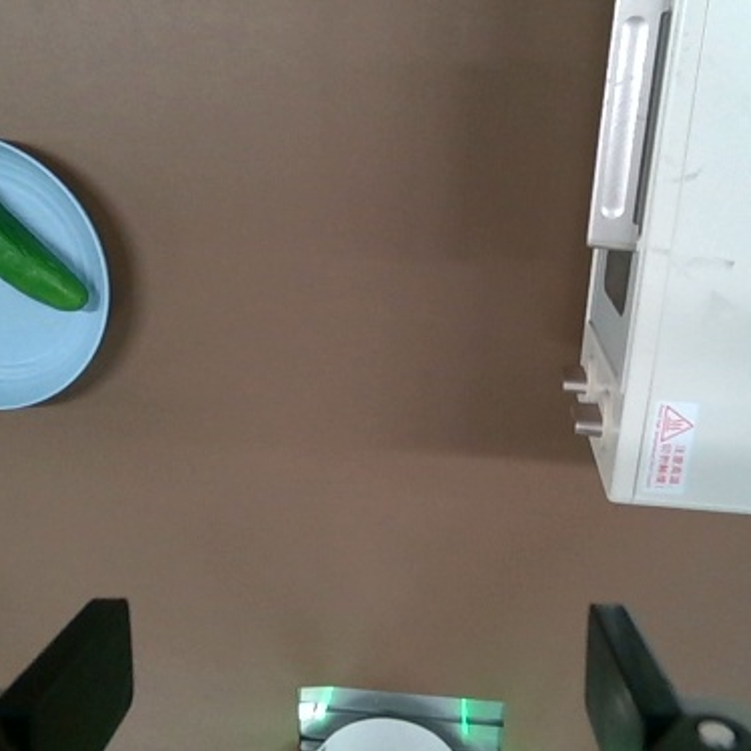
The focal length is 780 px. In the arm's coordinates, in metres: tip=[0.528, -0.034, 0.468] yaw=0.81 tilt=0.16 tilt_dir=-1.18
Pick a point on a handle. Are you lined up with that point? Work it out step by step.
Handle: at (629, 119)
Spot straight below the gripper: (450, 245)
Gap right in the image ≈ 0.098 m
Gap up in the image ≈ 0.092 m
Image right, in the arm's axes = (cos(yaw), sin(yaw)) = (cos(0.81), sin(0.81)) = (0.689, 0.724)
Image up, in the arm's axes = (-sin(yaw), cos(yaw)) = (-0.724, 0.689)
Move = gap right × image right + gap up × image up = 0.098 × (0.689, 0.724) + 0.092 × (-0.724, 0.689) = (0.001, 0.134) m
Goal = tip + move = (0.528, -0.034) + (0.001, 0.134) = (0.529, 0.100) m
Distance to move = √(0.001² + 0.134²) = 0.134 m
Lined up (within 0.02 m)? 0.134 ≥ 0.02, so no
